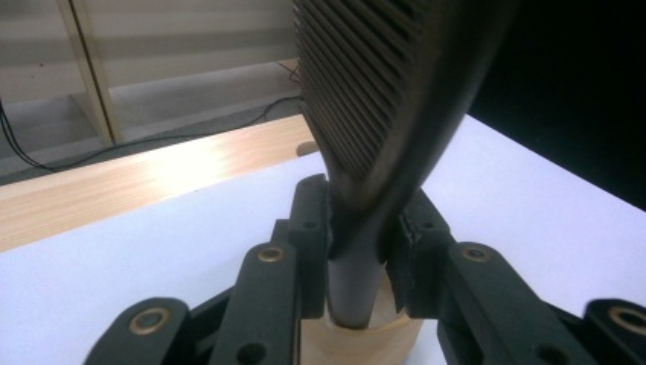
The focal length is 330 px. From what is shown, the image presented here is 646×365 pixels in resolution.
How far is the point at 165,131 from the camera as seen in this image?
1505 millimetres

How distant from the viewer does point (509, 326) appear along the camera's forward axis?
2.06 inches

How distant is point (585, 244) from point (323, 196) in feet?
1.103

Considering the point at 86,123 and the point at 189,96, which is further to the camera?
the point at 189,96

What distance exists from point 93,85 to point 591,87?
1501mm

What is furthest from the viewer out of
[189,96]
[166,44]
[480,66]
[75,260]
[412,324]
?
[189,96]

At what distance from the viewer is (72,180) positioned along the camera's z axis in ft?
0.990

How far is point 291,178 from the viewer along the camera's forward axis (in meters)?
0.319

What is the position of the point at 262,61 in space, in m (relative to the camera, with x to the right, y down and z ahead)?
(-0.288, -0.575, 1.561)

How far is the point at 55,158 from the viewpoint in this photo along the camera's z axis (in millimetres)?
1249

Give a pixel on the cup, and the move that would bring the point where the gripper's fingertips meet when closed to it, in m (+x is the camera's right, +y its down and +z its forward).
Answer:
(358,342), offset (0.004, 0.055, 0.015)

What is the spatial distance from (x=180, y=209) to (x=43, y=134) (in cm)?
141.3

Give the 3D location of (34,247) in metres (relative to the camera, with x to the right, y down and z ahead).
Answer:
(-0.197, 0.044, 0.223)

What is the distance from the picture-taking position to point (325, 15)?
7.6 centimetres

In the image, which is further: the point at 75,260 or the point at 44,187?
the point at 44,187

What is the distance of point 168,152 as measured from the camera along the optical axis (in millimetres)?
354

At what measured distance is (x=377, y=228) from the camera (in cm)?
8.0

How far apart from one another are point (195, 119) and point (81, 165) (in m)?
0.501
